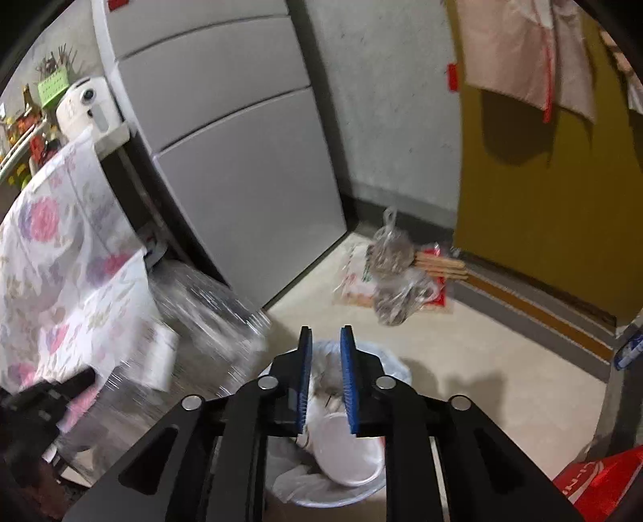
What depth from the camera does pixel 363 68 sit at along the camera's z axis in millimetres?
532

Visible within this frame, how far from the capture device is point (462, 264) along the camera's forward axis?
74.9cm

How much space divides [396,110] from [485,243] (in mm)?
465

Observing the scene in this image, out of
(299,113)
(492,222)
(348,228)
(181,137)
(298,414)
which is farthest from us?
(348,228)

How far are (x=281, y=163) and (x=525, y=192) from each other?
0.655 metres

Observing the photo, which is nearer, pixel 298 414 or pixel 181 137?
pixel 298 414

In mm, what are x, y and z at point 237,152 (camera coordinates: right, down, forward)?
(-217, -304, 543)

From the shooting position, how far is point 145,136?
1.198ft

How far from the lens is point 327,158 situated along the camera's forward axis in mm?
767

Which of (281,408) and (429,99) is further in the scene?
(429,99)

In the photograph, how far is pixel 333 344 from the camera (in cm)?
39.4

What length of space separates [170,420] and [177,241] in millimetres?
753

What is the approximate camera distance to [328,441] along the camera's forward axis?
34.9 cm

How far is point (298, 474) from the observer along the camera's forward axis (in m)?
0.298

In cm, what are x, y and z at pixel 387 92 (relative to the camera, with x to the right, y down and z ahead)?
(18.1, -51.5, 55.2)

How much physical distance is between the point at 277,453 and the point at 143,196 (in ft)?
2.299

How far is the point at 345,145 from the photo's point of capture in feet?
2.652

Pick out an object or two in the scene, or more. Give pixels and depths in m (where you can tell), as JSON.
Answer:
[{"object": "red bag", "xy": [599, 478]}, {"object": "yellow door", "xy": [543, 201]}, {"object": "white bag", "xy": [396, 372]}, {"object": "white foam plate", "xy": [346, 450], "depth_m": 0.343}, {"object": "grey fridge", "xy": [241, 141], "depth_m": 0.535}]
